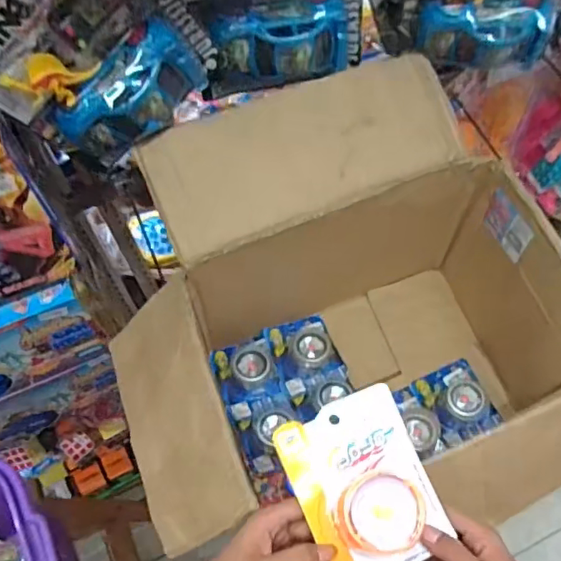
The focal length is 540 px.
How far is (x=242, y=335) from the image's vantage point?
812 mm

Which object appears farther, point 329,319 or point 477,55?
point 329,319

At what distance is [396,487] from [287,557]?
9.6 cm

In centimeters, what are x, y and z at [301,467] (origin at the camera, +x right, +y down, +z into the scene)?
(1.8, 15.0, 40.3)

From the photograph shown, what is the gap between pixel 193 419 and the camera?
53.7cm

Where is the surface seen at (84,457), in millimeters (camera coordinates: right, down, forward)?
(-451, 421, 1217)

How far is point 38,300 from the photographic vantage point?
67.0cm

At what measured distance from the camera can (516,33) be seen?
2.230 feet

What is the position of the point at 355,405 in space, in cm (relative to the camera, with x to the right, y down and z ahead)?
(6.2, 10.4, 42.2)

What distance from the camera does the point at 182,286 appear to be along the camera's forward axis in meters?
0.587

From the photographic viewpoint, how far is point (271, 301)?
32.34 inches

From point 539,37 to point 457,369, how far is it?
0.432m

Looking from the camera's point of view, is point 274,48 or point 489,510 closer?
point 489,510

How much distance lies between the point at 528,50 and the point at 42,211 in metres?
0.594

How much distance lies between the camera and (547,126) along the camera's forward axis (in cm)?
121.8

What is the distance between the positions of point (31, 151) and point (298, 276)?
44.2 cm

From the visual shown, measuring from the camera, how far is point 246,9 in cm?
63.3

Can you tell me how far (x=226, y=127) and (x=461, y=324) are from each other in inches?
17.68

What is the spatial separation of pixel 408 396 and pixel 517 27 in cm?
48.3

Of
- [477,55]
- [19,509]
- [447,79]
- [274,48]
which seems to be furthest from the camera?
[447,79]

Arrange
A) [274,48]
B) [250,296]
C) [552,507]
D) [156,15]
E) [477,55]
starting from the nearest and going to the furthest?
[156,15], [274,48], [477,55], [250,296], [552,507]

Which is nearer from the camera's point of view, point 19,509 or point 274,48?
point 19,509

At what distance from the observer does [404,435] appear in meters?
0.418
